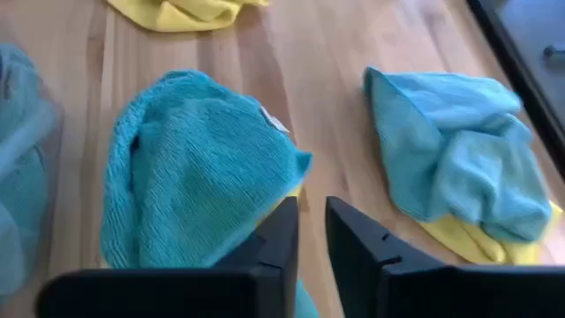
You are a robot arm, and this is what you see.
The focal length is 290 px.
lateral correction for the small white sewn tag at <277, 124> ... Left
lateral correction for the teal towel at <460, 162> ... Right
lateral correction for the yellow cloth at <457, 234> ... Right
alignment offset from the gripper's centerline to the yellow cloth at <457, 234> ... 14.8 centimetres right, 10.2 centimetres down
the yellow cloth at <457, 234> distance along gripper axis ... 12.8 centimetres
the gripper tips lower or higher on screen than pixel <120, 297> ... Higher
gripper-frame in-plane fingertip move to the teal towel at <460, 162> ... 13.6 centimetres right, 3.1 centimetres down
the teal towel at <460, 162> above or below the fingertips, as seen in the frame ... Above
